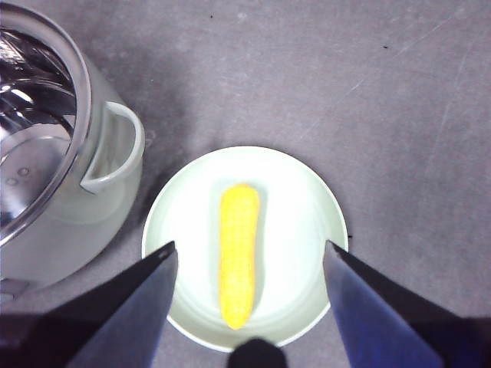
Question: How much distance separates the camera from the shiny pot at (72,143), in cm? Answer in JSON.
Answer: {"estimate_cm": 24.7}

Question: How far is the corn at (239,206) from my fingertips, in cm? Answer in JSON.
Answer: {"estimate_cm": 19.7}

Question: Identify whether the shiny pot at (72,143) is left or right of the gripper in the image. Answer in JSON.
Answer: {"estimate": "left"}

